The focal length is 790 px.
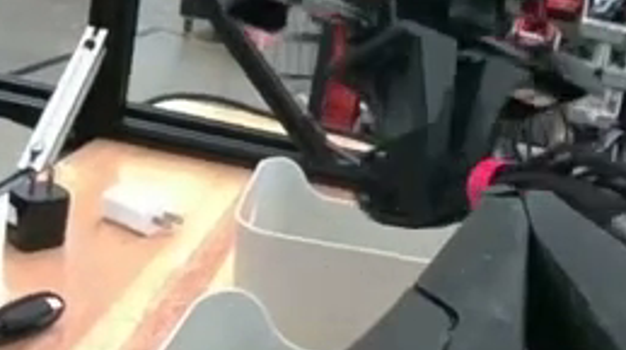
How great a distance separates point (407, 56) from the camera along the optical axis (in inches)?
12.08

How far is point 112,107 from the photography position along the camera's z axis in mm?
780

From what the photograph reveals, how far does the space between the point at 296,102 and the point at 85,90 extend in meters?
0.188

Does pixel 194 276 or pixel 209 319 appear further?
pixel 194 276

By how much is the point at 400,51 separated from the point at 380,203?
0.203 ft

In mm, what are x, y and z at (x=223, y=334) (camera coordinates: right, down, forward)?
(-40, 74, 392)

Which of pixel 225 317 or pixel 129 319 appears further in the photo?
pixel 129 319

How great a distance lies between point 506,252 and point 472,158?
0.772ft

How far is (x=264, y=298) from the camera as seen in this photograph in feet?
1.524

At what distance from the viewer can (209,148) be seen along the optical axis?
78.1 cm

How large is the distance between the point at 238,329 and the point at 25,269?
0.204 metres

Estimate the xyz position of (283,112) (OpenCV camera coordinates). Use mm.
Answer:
(-26, -62, 766)

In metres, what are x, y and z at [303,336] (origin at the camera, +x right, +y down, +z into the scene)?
(-0.003, 0.092, 0.467)

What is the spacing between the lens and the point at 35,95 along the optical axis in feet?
2.715

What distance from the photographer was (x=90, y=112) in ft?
2.517

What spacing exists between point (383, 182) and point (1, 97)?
0.610 meters

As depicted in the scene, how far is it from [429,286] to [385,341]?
11mm

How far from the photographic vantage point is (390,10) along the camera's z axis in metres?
0.306

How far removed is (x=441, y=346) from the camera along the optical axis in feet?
0.210

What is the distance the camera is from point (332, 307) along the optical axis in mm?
460
